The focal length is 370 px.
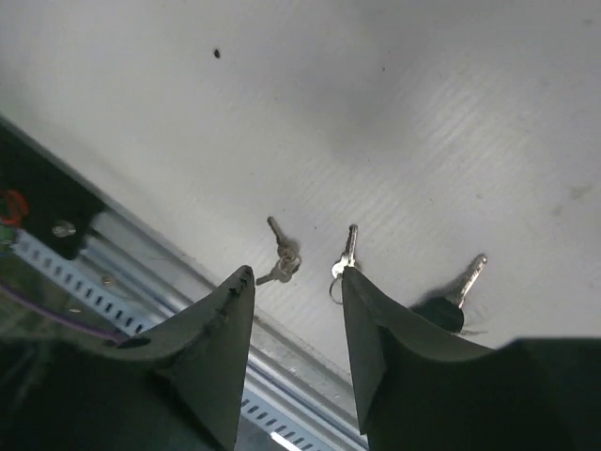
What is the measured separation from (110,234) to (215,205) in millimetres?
102

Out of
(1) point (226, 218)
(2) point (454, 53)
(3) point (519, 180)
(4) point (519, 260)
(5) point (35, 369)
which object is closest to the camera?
(5) point (35, 369)

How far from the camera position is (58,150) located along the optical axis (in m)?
0.258

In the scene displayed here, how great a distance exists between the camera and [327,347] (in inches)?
11.26

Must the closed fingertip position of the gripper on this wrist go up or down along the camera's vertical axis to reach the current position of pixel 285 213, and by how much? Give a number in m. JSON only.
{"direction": "up", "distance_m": 0.027}

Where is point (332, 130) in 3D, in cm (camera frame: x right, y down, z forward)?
(1.8, -5.6, 20.7)

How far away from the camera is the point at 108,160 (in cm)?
25.2

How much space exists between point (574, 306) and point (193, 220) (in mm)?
253

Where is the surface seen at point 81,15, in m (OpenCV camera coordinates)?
(-0.128, -0.123, 0.209)

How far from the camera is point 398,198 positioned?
217 millimetres

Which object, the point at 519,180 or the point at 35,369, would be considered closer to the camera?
the point at 35,369

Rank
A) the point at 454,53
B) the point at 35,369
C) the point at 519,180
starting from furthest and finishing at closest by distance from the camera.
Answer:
the point at 519,180 > the point at 454,53 > the point at 35,369

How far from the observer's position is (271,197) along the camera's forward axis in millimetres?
236

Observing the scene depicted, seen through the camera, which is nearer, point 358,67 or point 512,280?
point 358,67

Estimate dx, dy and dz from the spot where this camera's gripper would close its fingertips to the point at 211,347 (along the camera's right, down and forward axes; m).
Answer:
(-0.017, 0.007, -0.075)

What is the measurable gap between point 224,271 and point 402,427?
221 mm

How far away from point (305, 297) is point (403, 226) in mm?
90

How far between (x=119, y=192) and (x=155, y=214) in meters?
0.030

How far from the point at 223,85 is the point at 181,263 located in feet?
0.461

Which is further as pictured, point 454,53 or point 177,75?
point 177,75

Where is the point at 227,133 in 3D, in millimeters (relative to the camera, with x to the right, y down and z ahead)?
(-45, -57, 223)

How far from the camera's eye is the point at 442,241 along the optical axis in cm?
22.3

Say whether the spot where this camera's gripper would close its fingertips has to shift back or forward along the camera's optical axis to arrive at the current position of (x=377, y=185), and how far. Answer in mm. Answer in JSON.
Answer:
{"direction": "forward", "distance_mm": 67}

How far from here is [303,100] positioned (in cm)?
20.3

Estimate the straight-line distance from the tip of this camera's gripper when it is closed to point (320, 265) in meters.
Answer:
0.104

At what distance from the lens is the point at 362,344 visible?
0.093m

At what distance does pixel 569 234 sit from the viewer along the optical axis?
8.02 inches
